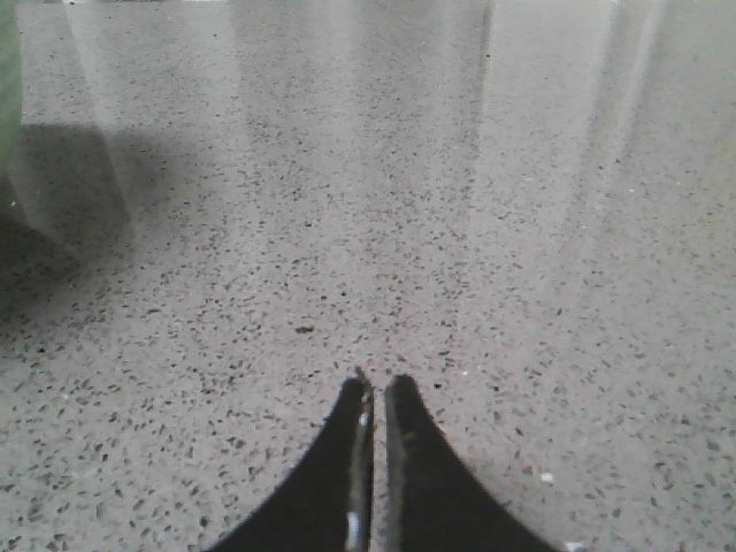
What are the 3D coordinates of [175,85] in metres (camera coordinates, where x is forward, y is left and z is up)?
(0.379, 0.132, 0.119)

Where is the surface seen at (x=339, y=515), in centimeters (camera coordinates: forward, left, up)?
(6.9, 0.4, -3.1)

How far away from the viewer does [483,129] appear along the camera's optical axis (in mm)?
322

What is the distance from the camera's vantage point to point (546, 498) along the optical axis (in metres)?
0.14

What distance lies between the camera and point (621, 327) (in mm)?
190

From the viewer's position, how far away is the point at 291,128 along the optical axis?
323 mm

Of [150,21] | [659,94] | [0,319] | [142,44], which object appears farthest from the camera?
[150,21]

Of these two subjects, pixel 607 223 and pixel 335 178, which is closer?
pixel 607 223

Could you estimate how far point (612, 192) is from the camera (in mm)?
262

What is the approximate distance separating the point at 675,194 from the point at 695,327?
9.4 centimetres

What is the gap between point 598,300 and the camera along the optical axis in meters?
0.20

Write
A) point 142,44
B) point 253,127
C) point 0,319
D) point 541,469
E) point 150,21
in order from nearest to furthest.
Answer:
point 541,469 → point 0,319 → point 253,127 → point 142,44 → point 150,21

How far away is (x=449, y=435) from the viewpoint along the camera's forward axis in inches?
6.11

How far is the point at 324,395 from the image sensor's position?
6.56 inches

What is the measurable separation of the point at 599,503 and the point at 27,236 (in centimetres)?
23.1

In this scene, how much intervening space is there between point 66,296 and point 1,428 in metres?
0.06

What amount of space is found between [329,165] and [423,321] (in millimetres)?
125

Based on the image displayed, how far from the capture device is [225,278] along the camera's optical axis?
0.695 ft

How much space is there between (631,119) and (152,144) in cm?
27.3

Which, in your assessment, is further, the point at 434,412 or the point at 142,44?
the point at 142,44

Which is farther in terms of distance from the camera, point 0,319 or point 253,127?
point 253,127

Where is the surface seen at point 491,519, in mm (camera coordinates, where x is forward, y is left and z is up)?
(67, -14, -30)

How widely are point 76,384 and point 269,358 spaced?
57 millimetres
